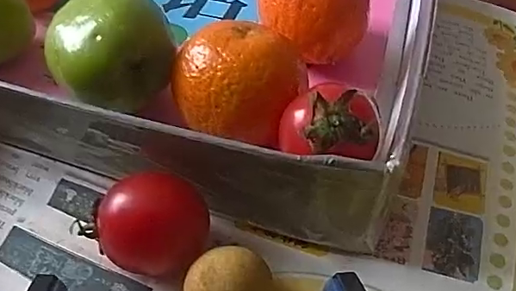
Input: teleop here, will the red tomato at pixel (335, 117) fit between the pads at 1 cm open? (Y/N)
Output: N
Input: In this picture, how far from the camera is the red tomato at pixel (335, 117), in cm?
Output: 13.3
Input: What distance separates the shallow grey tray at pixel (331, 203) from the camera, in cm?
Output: 13.8
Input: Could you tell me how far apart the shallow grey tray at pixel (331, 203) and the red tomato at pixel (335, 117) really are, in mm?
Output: 23
